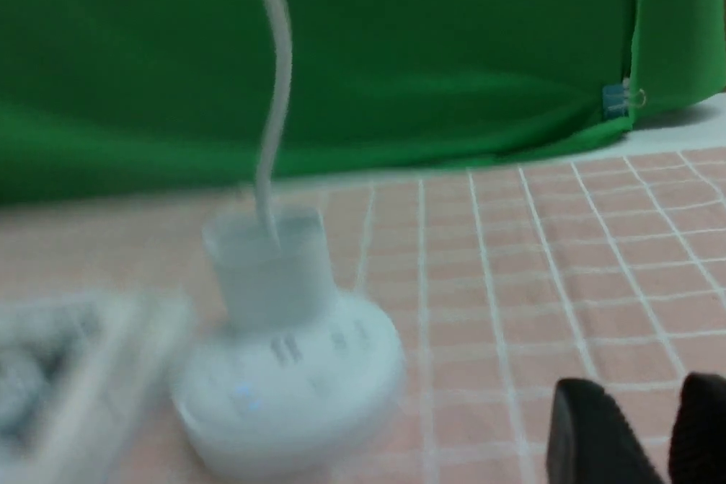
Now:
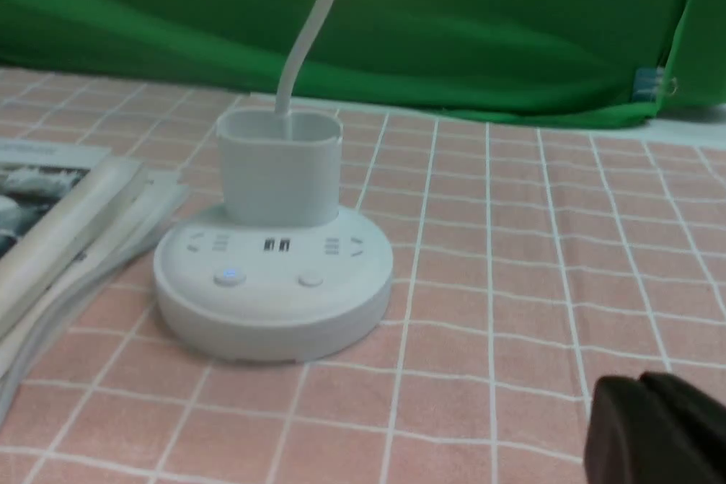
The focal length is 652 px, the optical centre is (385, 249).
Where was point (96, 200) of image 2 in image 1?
[107, 341]
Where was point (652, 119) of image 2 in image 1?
[629, 132]
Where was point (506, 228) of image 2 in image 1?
[505, 275]
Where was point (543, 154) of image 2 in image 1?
[529, 191]
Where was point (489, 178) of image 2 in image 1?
[480, 227]
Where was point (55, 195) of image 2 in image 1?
[72, 349]
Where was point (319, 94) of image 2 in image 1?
[303, 178]
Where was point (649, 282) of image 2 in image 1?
[655, 303]
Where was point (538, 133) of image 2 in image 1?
[520, 171]
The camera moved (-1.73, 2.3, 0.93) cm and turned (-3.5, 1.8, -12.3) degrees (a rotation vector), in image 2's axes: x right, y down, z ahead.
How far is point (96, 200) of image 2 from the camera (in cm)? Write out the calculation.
Same point in image 1: (107, 341)
Lens distortion: small
Corrected for the turn = (107, 341) rotated by (3.5, -1.8, 12.3) degrees = (75, 238)
Shift in y = 238 - 200 = 38 px
Pixels from centre = 238 - 249 = -11 px
Depth = (focal length * move down - pixels from centre * move ahead) / shift = (652 * 2.3 - (-11) * 0.93) / 38 = (1499.6 - (-10.23)) / 38 = 1509.83 / 38 = 39.7 cm
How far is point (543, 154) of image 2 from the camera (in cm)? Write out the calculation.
Same point in image 1: (529, 191)
Lens distortion: small
Corrected for the turn = (529, 191) rotated by (3.5, -1.8, 12.3) degrees = (522, 181)
Shift in y = 181 - 154 = 27 px
Pixels from centre = 181 - 249 = -68 px
Depth = (focal length * move down - pixels from centre * move ahead) / shift = (652 * 2.3 - (-68) * 0.93) / 27 = (1499.6 - (-63.24)) / 27 = 1562.84 / 27 = 57.9 cm
